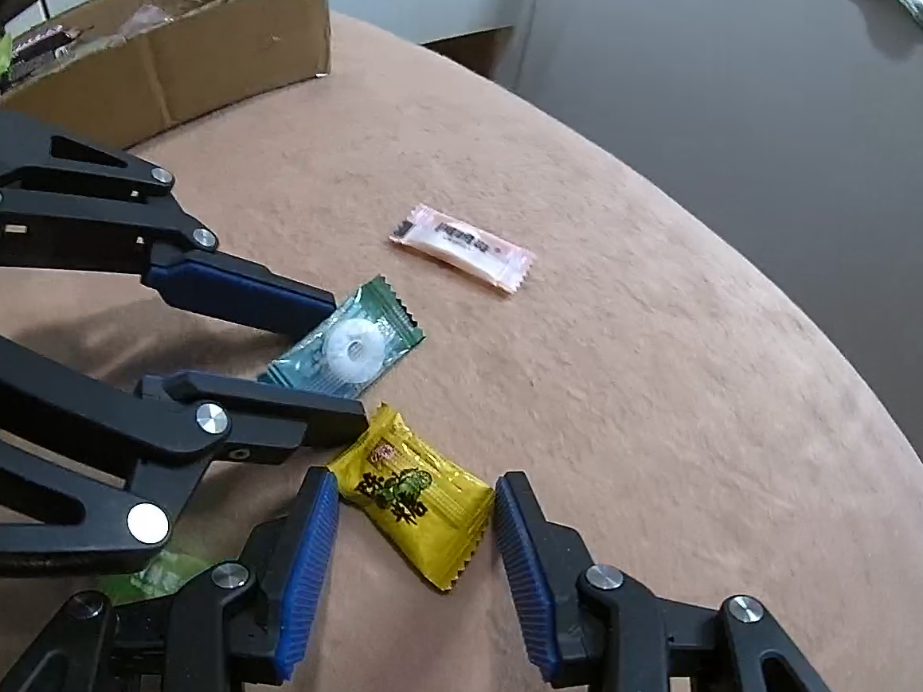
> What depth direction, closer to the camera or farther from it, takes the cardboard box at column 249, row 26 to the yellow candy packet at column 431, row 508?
closer
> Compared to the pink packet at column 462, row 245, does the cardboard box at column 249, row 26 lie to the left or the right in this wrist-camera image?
left
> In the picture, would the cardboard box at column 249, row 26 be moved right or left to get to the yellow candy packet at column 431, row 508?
right
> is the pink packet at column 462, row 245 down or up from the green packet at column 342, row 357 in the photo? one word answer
up
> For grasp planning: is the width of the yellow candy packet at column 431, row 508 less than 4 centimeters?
yes
